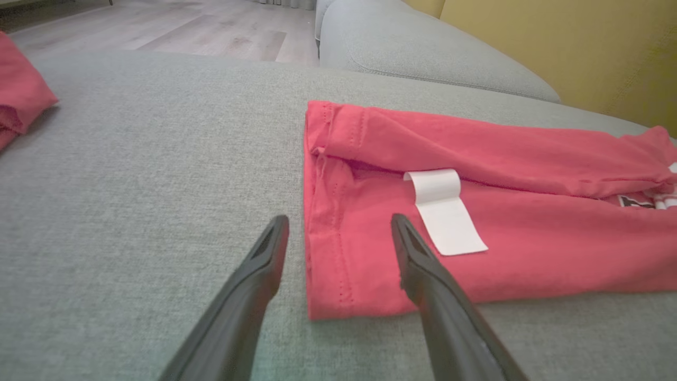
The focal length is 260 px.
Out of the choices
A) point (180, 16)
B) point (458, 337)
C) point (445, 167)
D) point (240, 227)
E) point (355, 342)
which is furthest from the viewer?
point (180, 16)

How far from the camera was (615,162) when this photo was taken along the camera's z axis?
201 millimetres

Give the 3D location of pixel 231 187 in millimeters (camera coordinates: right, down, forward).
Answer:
(-62, -9, 150)

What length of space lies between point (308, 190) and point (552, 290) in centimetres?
13.5

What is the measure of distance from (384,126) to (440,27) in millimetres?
924

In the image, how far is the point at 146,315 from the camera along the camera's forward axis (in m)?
0.10

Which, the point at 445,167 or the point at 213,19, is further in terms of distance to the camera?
the point at 213,19

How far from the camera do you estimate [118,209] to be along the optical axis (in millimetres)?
130

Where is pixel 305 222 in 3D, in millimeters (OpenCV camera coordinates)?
(-17, 10, 134)

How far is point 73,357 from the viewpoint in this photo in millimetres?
89

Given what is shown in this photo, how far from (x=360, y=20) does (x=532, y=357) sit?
91.8 cm

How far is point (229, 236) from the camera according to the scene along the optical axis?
0.422ft

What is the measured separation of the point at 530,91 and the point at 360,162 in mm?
638

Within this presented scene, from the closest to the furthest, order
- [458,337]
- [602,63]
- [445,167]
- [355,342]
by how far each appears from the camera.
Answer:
[458,337] < [355,342] < [445,167] < [602,63]

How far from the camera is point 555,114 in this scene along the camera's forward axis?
1.073ft

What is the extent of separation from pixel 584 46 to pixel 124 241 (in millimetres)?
961

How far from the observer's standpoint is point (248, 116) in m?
0.21

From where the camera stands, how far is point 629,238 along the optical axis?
155 millimetres

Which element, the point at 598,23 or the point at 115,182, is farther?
the point at 598,23

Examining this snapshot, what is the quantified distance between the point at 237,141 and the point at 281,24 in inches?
100.94

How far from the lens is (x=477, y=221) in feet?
0.49

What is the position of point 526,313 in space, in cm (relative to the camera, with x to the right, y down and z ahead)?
(9.3, 5.5, 12.6)

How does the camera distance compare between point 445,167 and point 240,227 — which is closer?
point 240,227
